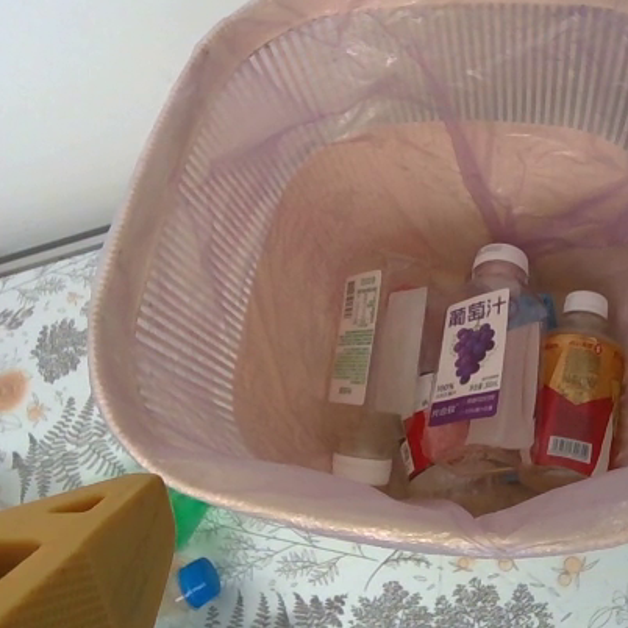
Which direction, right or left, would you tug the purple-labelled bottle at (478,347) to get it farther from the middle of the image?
right
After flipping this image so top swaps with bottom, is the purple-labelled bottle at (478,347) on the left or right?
right
